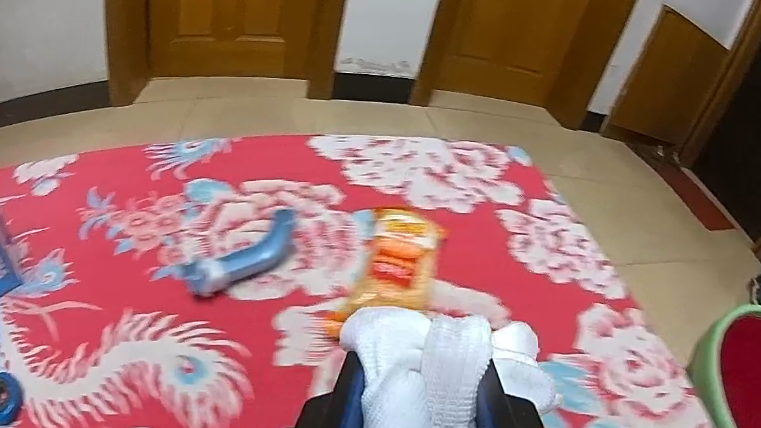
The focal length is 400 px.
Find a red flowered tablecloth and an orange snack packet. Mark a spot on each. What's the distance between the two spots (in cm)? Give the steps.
Red flowered tablecloth: pixel (104, 287), depth ~ 17.9 cm
Orange snack packet: pixel (400, 261), depth ~ 22.1 cm
Difference in the image plane ~ 17.4 cm
Depth difference = 22.1 - 17.9 = 4.2 cm
Distance = sqrt(difference in the image plane**2 + depth difference**2) = sqrt(17.4**2 + 4.2**2) = 17.9 cm
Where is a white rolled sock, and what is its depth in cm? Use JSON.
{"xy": [429, 391], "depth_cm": 10.4}
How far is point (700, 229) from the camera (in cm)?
169.1
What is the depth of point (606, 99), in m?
1.938
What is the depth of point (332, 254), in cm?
24.1
